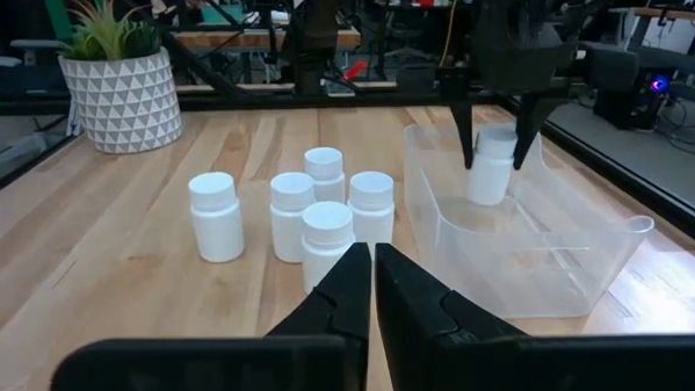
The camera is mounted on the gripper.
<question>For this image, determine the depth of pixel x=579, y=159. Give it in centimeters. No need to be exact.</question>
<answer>52 centimeters.</answer>
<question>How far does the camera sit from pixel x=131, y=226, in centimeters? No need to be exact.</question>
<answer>37 centimeters.</answer>
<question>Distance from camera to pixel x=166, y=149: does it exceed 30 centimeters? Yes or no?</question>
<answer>Yes.</answer>
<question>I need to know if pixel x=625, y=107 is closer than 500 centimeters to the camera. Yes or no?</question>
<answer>Yes.</answer>
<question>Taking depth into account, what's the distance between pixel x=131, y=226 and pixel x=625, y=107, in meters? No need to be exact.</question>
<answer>3.87 meters.</answer>
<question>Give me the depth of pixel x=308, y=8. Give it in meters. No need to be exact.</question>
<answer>0.60 meters.</answer>
